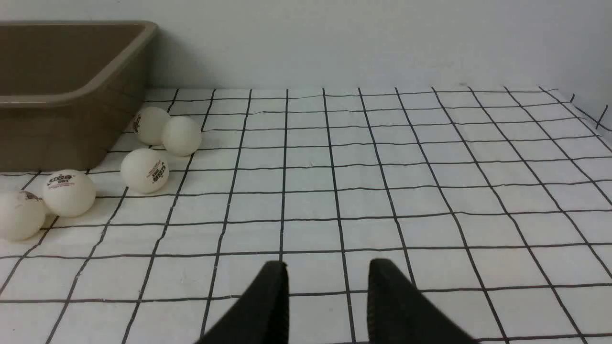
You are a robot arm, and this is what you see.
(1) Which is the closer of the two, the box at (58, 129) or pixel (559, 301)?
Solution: Pixel (559, 301).
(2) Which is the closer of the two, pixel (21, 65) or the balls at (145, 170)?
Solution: The balls at (145, 170).
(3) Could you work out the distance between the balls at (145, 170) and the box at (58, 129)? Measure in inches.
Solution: 3.5 in.
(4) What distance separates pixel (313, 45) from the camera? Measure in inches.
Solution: 21.7 in.
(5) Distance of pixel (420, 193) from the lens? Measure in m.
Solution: 0.395 m.
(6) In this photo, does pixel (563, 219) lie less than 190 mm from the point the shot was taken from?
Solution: No.
